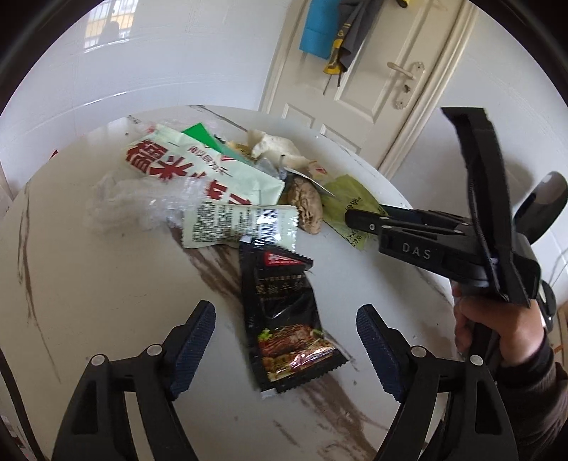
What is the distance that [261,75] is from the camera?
1.151m

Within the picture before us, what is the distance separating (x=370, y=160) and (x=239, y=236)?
0.984 meters

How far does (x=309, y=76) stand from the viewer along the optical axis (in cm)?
97.6

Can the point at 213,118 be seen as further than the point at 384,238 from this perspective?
Yes

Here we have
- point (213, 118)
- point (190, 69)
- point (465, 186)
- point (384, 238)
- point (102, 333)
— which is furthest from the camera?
point (190, 69)

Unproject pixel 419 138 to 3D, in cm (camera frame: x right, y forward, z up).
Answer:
(54.4, 72.9, 45.5)

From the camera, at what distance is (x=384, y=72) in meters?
0.688

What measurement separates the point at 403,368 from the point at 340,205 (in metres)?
0.186

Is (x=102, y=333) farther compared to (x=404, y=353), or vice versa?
(x=102, y=333)

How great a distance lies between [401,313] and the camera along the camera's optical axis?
0.632 feet

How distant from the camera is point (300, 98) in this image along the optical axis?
1093 mm

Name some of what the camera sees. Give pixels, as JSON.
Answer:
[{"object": "round marble table", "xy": [88, 300]}, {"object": "black snack packet", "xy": [280, 311]}]

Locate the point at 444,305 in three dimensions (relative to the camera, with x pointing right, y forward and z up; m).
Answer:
(0.189, 0.216, -0.069)

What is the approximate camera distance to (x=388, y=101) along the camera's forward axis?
29.52 inches

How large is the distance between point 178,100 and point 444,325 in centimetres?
143.4

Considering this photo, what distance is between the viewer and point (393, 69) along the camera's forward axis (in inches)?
25.41

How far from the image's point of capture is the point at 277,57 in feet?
3.429

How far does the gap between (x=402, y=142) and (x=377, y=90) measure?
269 millimetres
